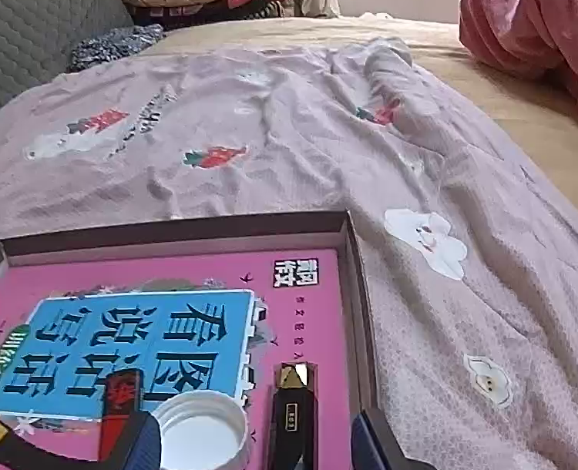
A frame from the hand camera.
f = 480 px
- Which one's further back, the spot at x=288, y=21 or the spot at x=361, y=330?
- The spot at x=288, y=21
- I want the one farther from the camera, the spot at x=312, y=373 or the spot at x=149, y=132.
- The spot at x=149, y=132
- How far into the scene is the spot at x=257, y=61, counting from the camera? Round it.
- 88 centimetres
